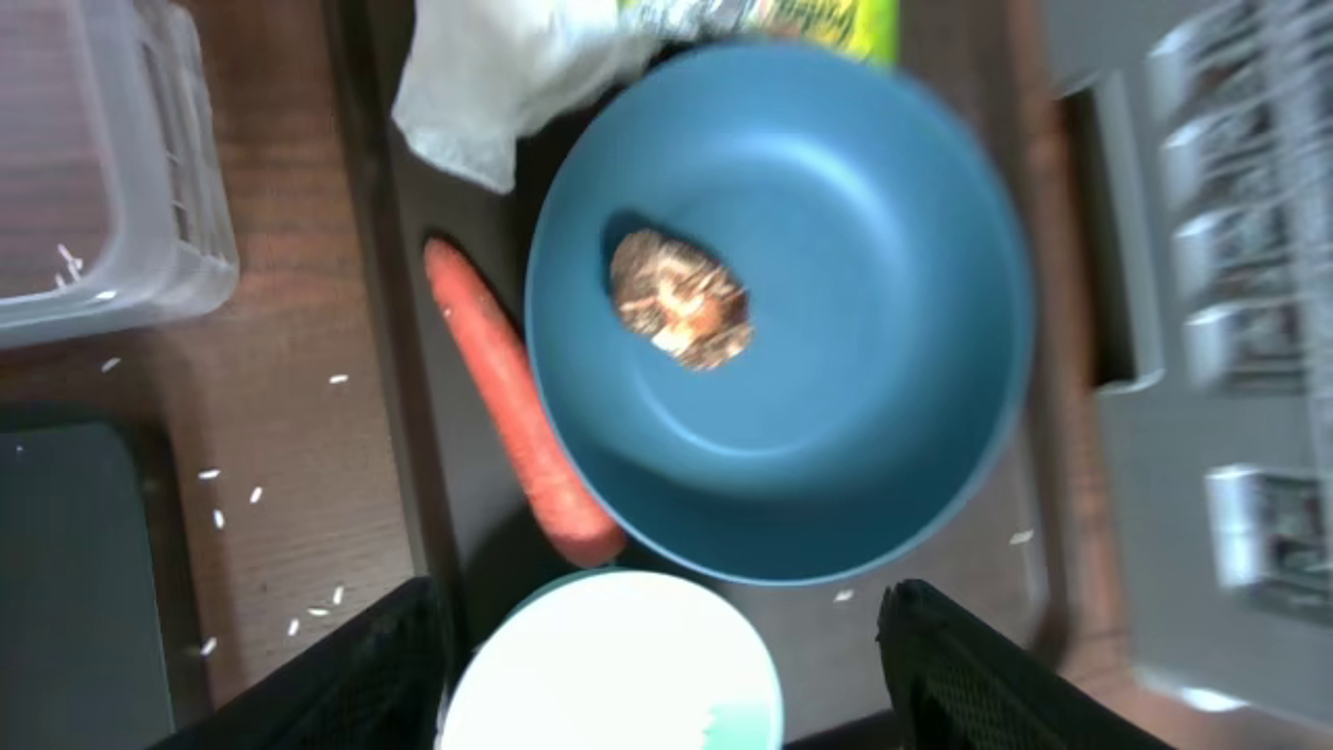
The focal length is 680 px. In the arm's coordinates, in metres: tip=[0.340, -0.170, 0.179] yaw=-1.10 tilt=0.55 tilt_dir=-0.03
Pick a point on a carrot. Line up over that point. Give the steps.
Carrot: at (586, 534)
Going straight down, the gripper lands at: (546, 477)
Offset right in the picture ≈ 0.015 m
Offset up in the picture ≈ -0.022 m
Picture right, in the arm's axes = (cos(yaw), sin(yaw)) = (cos(-1.10), sin(-1.10)) = (0.454, -0.891)
Picture up, in the arm's axes = (-sin(yaw), cos(yaw)) = (0.891, 0.454)
Move = offset right * picture right + offset up * picture up = 0.015 * (0.454, -0.891) + (-0.022) * (0.891, 0.454) = (-0.013, -0.023) m
Target = tip + move = (0.340, -0.170) + (-0.013, -0.023) = (0.327, -0.193) m
Distance to move = sqrt((-0.013)^2 + (-0.023)^2) = 0.026 m
Lined up to begin with (within 0.02 m)? 0.026 >= 0.02, so no
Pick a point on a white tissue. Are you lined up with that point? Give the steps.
White tissue: at (515, 59)
Going straight down, the gripper lands at: (546, 477)
Offset right in the picture ≈ -0.012 m
Offset up in the picture ≈ 0.157 m
Picture right, in the arm's axes = (cos(yaw), sin(yaw)) = (cos(-1.10), sin(-1.10)) = (0.454, -0.891)
Picture up, in the arm's axes = (-sin(yaw), cos(yaw)) = (0.891, 0.454)
Move = offset right * picture right + offset up * picture up = -0.012 * (0.454, -0.891) + 0.157 * (0.891, 0.454) = (0.134, 0.082) m
Target = tip + move = (0.340, -0.170) + (0.134, 0.082) = (0.474, -0.088) m
Distance to move = sqrt(0.134^2 + 0.082^2) = 0.157 m
Lined up (within 0.02 m)? 0.157 >= 0.02, so no
